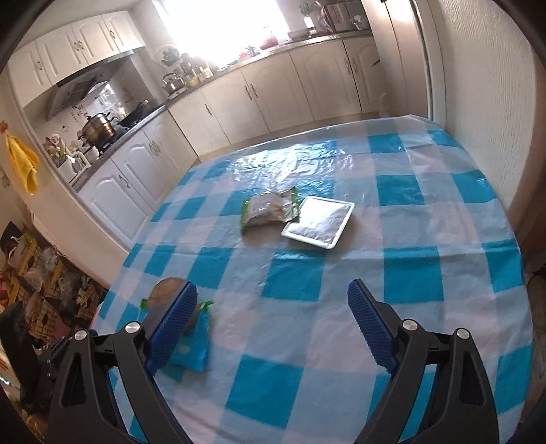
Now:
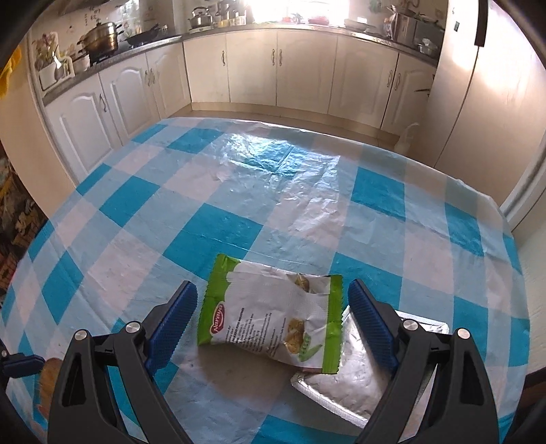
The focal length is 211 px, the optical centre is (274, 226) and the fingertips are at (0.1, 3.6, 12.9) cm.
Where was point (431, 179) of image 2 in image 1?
[355, 129]
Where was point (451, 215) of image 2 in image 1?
[374, 141]
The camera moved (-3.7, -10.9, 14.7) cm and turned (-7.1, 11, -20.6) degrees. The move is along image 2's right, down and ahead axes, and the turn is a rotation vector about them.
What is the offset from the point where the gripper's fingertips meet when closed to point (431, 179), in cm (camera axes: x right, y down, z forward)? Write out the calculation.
Match in image 1: (355, 129)
Lens distortion: too large to triangulate
Estimated depth ≈ 18.5 cm
Right of the camera ≈ 17.6 cm
Down from the camera ≈ -5.3 cm
From the fingertips = (right, down, depth) - fingertips = (17.6, -5.3, 18.5) - (0.1, 3.6, 12.9) = (17.5, -8.9, 5.6) cm
Is that point where the fingertips would close? no
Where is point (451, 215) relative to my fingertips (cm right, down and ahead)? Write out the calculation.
Match in image 1: (374, 141)
Lens distortion: too large to triangulate
Estimated depth ≈ 16.3 cm
Right of the camera ≈ 18.6 cm
Down from the camera ≈ -1.1 cm
From the fingertips = (right, down, depth) - fingertips = (18.6, -1.1, 16.3) - (0.1, 3.6, 12.9) = (18.5, -4.7, 3.4) cm
Is that point where the fingertips would close? no
